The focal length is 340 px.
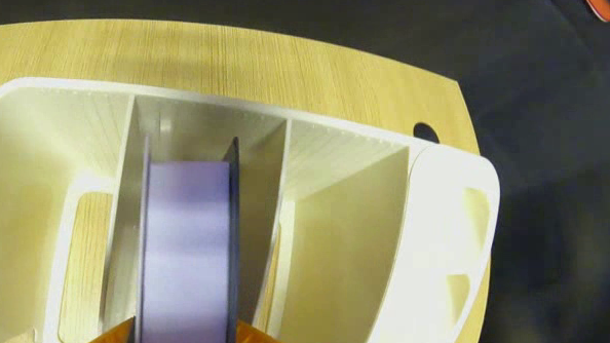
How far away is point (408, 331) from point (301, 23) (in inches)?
15.41

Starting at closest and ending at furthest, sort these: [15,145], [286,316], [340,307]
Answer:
[15,145] < [340,307] < [286,316]

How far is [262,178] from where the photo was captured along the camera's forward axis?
0.190m

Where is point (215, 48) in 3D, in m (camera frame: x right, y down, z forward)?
(-0.102, -0.178, 0.382)

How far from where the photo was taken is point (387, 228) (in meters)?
0.208

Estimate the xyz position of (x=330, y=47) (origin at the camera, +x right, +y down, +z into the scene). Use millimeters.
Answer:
(51, -203, 463)

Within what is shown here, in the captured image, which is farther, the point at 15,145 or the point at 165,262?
the point at 15,145

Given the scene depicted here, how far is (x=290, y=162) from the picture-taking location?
0.237 meters

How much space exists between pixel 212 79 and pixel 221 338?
1.096ft

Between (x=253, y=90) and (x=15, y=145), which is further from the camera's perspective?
(x=253, y=90)

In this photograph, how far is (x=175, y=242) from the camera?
11.4cm

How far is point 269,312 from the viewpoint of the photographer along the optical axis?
31.3cm

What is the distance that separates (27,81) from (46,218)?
6.56 inches

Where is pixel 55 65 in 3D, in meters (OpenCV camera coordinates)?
(-0.277, -0.153, 0.287)

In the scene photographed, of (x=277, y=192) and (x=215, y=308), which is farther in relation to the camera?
(x=277, y=192)

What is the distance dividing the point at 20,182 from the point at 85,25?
292mm

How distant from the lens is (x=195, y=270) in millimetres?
113

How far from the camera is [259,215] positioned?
18.2 centimetres

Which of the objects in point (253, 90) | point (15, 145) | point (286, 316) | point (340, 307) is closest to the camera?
point (15, 145)

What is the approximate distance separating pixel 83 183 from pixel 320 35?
0.374 m

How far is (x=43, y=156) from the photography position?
18.7 centimetres

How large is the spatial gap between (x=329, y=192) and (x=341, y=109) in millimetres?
185

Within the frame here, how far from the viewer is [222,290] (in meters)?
0.114
